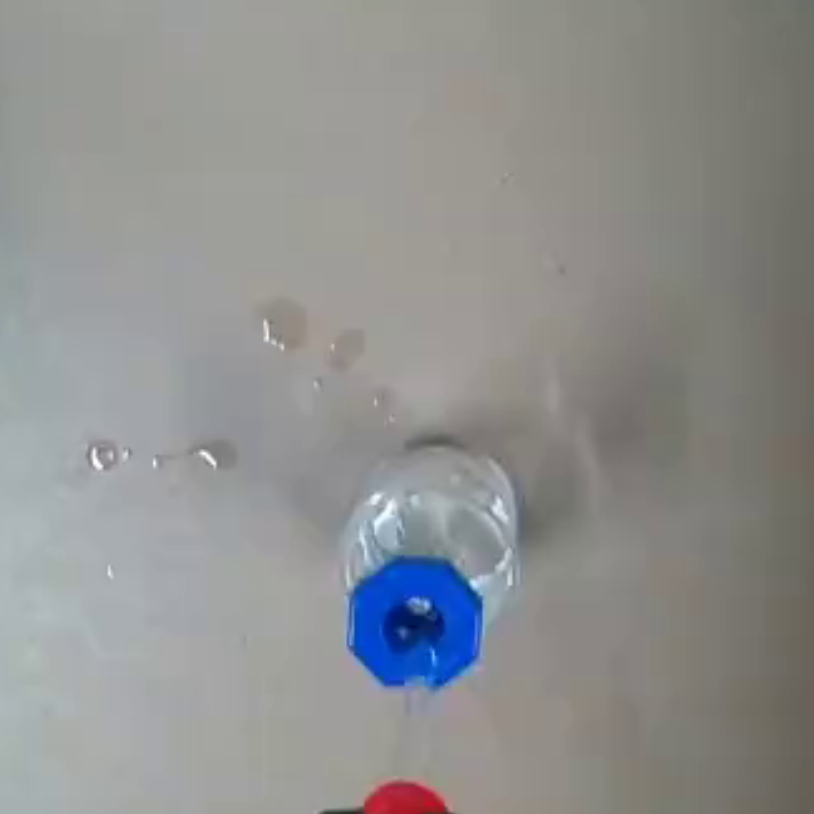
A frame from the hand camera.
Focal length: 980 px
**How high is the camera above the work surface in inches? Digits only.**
13.3

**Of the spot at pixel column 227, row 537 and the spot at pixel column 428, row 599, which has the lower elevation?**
spot at pixel column 227, row 537

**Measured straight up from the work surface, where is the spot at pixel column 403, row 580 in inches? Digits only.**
4.1

